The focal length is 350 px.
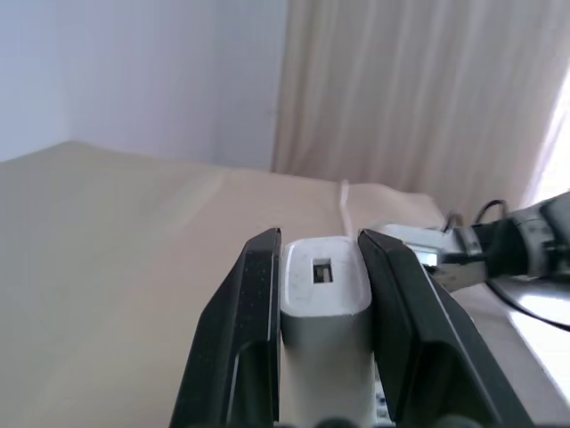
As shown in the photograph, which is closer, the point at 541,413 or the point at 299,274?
the point at 299,274

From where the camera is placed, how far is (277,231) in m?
0.099

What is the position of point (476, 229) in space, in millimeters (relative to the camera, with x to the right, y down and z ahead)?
(186, 14, 337)

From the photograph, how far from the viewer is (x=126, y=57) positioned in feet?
2.959

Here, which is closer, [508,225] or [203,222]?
[508,225]

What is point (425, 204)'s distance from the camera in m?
0.666

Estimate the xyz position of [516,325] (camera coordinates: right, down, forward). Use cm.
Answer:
(23.6, 11.2, 35.4)

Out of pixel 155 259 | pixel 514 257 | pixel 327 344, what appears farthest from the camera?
pixel 155 259

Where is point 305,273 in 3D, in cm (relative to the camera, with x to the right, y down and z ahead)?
(0.5, 1.4, 8.4)

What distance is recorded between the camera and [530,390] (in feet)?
0.922

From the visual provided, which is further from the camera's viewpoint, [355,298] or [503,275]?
[503,275]

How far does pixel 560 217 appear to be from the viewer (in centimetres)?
31.5

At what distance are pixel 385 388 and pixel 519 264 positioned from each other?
32.0 cm

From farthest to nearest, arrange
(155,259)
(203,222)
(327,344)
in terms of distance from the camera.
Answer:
1. (203,222)
2. (155,259)
3. (327,344)

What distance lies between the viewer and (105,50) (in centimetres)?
82.5

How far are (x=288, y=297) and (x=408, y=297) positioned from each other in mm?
25

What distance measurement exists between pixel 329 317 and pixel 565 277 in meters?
0.364

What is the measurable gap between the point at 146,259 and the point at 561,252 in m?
0.412

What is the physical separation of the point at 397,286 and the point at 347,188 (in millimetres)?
639

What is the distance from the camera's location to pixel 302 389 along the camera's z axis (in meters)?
0.085

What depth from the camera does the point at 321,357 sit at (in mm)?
78

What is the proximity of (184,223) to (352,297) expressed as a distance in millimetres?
443

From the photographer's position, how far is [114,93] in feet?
2.862
